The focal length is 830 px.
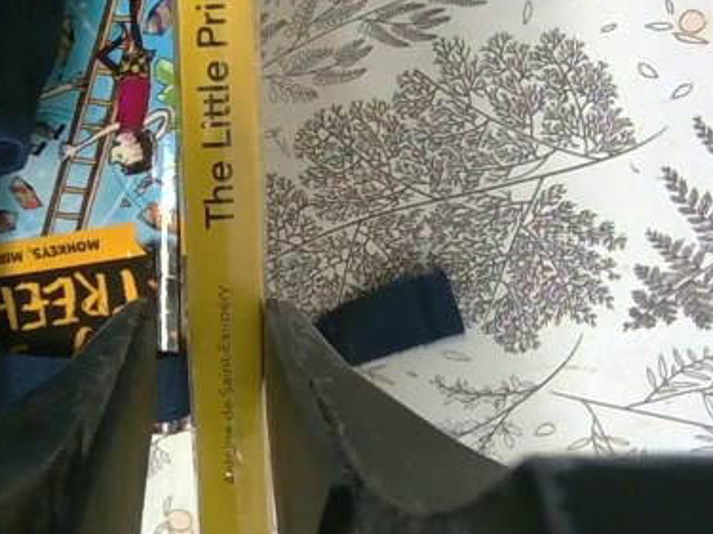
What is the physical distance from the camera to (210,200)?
13.6 centimetres

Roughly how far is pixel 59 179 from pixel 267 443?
0.164m

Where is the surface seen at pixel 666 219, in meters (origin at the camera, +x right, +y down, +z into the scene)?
(0.098, -0.016, 0.286)

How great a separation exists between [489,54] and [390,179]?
0.052 metres

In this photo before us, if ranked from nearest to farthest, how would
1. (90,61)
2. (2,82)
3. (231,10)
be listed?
(231,10) < (2,82) < (90,61)

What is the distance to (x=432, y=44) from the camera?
277mm

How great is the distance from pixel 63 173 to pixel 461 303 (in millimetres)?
144

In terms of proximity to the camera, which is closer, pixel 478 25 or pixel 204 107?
pixel 204 107

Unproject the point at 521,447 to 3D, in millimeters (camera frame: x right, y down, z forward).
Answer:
(55, 62, 302)

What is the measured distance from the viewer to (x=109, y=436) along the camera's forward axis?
0.090m

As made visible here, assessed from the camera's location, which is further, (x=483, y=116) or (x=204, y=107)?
(x=483, y=116)

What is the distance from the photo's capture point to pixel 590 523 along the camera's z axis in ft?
0.116

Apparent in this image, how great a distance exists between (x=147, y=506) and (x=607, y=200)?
19.8 centimetres

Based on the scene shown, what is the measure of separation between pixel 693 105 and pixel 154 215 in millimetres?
177

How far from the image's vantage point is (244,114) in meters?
0.135

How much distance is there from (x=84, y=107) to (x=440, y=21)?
0.122 meters

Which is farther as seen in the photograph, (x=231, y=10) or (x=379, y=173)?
(x=379, y=173)

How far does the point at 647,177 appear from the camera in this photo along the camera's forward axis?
283 mm

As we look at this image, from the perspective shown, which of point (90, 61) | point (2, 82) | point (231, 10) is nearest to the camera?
point (231, 10)

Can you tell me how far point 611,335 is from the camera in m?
0.293

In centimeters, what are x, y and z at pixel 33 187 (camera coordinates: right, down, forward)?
(-11.2, -2.7, 27.1)

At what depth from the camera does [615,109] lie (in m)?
0.280

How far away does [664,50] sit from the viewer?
0.276m
